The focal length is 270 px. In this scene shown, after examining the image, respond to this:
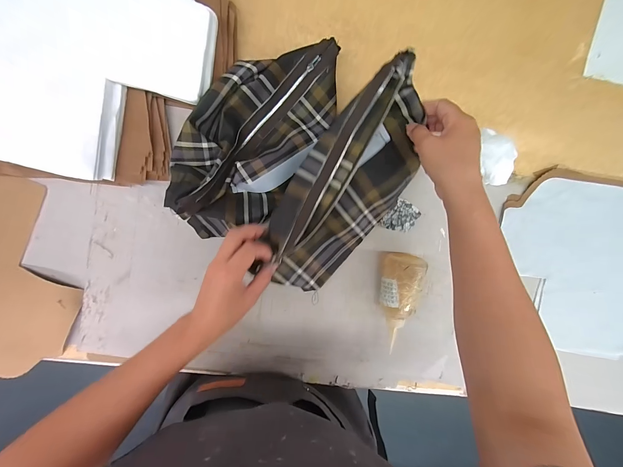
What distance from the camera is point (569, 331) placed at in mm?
483

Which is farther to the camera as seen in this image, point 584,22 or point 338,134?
point 584,22

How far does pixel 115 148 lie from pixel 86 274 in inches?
8.14

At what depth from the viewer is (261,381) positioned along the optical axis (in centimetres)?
43.7

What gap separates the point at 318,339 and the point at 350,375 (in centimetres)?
9.1

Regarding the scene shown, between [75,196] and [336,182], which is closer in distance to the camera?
[336,182]

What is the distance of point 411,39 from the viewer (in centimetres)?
41.0

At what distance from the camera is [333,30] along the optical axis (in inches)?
15.98

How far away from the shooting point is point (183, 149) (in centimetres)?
35.8

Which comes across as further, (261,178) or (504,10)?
(504,10)

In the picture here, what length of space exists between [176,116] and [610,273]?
774 millimetres

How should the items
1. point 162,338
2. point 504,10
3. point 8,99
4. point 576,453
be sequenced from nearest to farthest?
point 576,453 < point 162,338 < point 8,99 < point 504,10

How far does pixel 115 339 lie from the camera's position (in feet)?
1.441

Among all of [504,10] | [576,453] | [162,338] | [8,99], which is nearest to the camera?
[576,453]

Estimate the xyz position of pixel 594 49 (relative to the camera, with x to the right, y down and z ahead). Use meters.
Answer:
(0.462, -0.301, 0.436)

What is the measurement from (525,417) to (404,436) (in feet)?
1.276

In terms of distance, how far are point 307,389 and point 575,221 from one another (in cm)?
54.0

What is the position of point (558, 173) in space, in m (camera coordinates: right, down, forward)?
(0.421, -0.102, 0.455)

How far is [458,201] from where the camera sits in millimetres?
271

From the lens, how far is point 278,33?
1.308ft

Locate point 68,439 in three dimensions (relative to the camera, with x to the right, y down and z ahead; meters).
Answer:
(-0.219, 0.185, 0.241)

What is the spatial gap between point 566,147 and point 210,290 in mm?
604

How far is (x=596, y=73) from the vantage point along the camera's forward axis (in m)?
0.436
